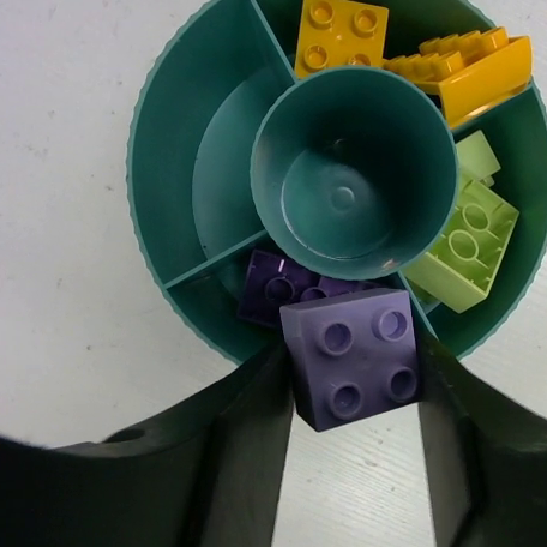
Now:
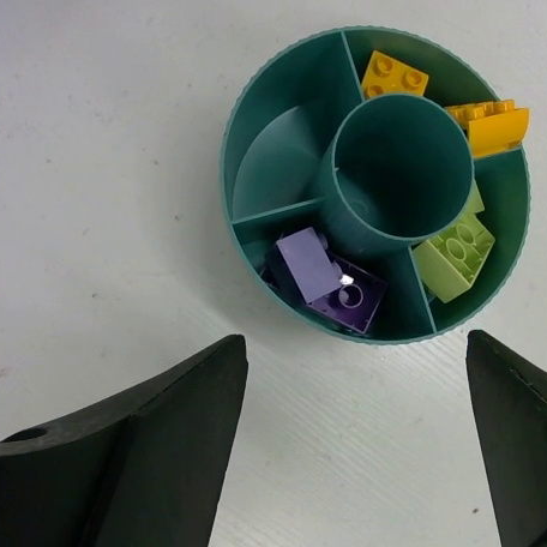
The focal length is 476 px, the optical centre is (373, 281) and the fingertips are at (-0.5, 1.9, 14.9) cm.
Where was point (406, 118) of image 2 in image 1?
[360, 92]
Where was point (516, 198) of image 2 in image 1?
[538, 147]
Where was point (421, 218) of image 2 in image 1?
[415, 211]
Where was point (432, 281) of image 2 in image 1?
[438, 291]
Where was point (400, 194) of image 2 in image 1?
[392, 168]
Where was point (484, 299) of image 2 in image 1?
[517, 292]
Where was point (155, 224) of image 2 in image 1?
[128, 258]
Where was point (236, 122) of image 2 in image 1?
[142, 140]
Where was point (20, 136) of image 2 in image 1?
out of view
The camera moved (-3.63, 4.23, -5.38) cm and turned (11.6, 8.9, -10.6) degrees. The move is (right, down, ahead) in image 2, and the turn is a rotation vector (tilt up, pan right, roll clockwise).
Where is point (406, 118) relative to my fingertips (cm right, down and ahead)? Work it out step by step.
Match in image 1: (360, 92)
Lens distortion: small
Corrected for the turn = (360, 92) rotated by (-11.6, -8.9, 10.6) degrees = (313, 189)
Parallax in x = 313 − 406 = -93 px
Pixels from centre = 313 − 373 = -60 px
Depth = (focal length × move right − pixels from centre × move ahead) / parallax = (476 × (-3.63) − (-60) × (-5.38)) / (-93) = (-1727.88 − 322.8) / (-93) = -2050.68 / (-93) = 22.1 cm
Right of the camera = (x − centre x) × depth / focal length = (406 − 373) × 22.1 / 476 = 1.5 cm
Down from the camera = (y − centre y) × depth / focal length = (118 − 281) × 22.1 / 476 = -7.6 cm
Offset = (right, down, depth) − fingertips = (1.5, -7.6, 22.1) − (-0.5, 1.9, 14.9) = (2.0, -9.5, 7.2) cm
If I closed now, would that point be between the fingertips? no
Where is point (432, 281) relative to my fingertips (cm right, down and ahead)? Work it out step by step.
Match in image 1: (438, 291)
Lens distortion: small
Corrected for the turn = (438, 291) rotated by (-11.6, -8.9, 10.6) degrees = (353, 394)
Parallax in y = 394 − 281 = 113 px
Pixels from centre = 394 − 281 = 113 px
Depth = (focal length × move down − pixels from centre × move ahead) / parallax = (476 × 4.23 − 113 × (-5.38)) / 113 = (2013.48 − (-607.94)) / 113 = 2621.42 / 113 = 23.2 cm
Right of the camera = (x − centre x) × depth / focal length = (432 − 373) × 23.2 / 476 = 2.9 cm
Down from the camera = (y − centre y) × depth / focal length = (281 − 281) × 23.2 / 476 = 0.0 cm
Offset = (right, down, depth) − fingertips = (2.9, 0.0, 23.2) − (-0.5, 1.9, 14.9) = (3.4, -1.9, 8.3) cm
If I closed now, would that point be between the fingertips? no
